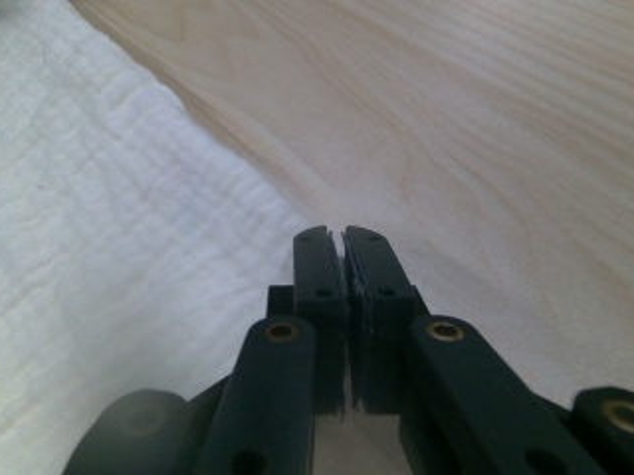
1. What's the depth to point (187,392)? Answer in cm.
9.3 centimeters
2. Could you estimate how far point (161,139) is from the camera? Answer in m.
0.156 meters
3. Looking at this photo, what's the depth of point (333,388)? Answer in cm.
7.9 centimeters
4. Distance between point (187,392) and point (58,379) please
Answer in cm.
5.2 centimeters
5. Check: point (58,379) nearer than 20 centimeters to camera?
yep
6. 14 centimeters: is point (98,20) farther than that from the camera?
yep
